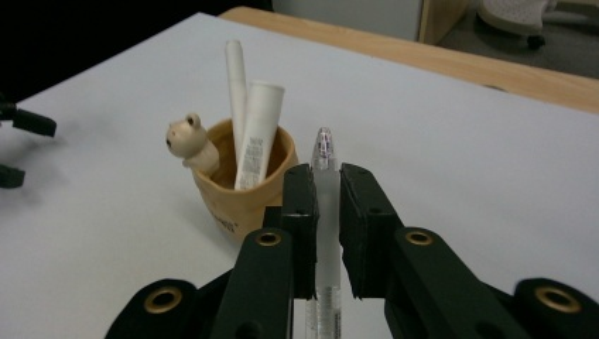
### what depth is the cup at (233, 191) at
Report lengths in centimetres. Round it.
Roughly 19 centimetres.

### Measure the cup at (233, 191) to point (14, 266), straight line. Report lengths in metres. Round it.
Roughly 0.23 metres.

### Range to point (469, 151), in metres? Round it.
Roughly 0.28 metres.

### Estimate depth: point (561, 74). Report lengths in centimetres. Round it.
Roughly 37 centimetres.

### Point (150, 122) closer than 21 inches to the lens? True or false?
True.

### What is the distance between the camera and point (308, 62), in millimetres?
Roughly 428 millimetres.

